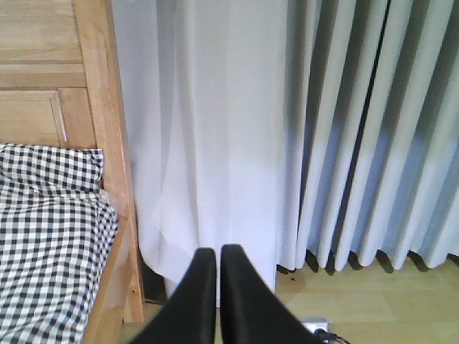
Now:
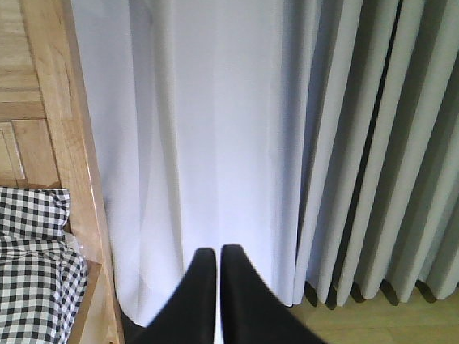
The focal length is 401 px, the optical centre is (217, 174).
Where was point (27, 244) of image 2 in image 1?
[69, 193]
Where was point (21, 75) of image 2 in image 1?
[68, 50]
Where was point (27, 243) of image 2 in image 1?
[68, 192]
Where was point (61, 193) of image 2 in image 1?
[96, 152]
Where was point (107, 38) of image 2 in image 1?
[137, 21]
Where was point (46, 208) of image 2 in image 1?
[84, 165]
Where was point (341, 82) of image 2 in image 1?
[339, 62]
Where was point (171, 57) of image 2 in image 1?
[191, 36]
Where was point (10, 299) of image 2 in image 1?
[61, 230]
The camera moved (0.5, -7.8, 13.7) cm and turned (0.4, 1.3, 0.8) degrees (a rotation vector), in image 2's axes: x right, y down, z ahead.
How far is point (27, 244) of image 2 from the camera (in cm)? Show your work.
In image 1: (69, 193)
Lens distortion: small
With the camera's turn undone = (69, 193) rotated by (-0.4, -1.3, -0.8) degrees = (59, 198)
Shift in y = 198 - 244 = -46 px
Pixels from centre = 198 - 174 = 24 px
Depth = (focal length * move down - pixels from centre * move ahead) / shift = (401 * (-7.8) - 24 * 13.7) / (-46) = (-3127.8 - 328.8) / (-46) = -3456.6 / (-46) = 75.1 cm
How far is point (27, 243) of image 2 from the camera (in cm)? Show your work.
In image 1: (68, 192)
Lens distortion: small
With the camera's turn undone = (68, 192) rotated by (-0.4, -1.3, -0.8) degrees = (58, 197)
Shift in y = 197 - 243 = -46 px
Pixels from centre = 197 - 174 = 23 px
Depth = (focal length * move down - pixels from centre * move ahead) / shift = (401 * (-7.8) - 23 * 13.7) / (-46) = (-3127.8 - 315.1) / (-46) = -3442.9 / (-46) = 74.8 cm
